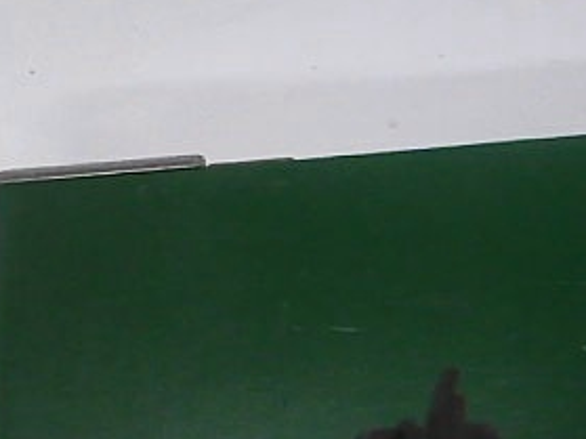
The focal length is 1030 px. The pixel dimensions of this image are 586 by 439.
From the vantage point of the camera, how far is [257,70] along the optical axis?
48.4cm

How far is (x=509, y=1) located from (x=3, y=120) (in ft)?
0.785

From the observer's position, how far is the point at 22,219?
0.388 meters

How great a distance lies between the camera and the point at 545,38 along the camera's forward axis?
0.480 m

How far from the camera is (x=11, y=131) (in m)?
0.480

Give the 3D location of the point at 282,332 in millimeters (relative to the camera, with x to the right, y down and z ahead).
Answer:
(-4, 40, 363)

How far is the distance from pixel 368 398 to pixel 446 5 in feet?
0.726

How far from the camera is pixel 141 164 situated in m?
0.392

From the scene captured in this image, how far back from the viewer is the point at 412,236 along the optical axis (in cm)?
37.3

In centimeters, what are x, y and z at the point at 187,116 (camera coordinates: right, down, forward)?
(-4.7, -4.6, 47.7)

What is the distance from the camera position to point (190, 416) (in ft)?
1.161

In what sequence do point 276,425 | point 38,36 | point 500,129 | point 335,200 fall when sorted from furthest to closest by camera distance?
1. point 38,36
2. point 500,129
3. point 335,200
4. point 276,425

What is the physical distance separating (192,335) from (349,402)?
6.0cm

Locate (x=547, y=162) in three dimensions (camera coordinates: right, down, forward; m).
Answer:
(0.095, -0.022, 0.379)

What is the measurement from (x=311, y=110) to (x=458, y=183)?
11.4 centimetres

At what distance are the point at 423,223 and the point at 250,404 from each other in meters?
0.090

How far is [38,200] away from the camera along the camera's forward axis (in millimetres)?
390

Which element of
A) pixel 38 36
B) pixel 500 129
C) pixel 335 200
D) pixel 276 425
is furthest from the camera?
pixel 38 36

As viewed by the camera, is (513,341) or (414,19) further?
(414,19)

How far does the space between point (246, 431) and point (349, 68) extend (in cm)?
19.8

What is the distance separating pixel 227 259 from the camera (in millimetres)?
376

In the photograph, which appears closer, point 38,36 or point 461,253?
point 461,253
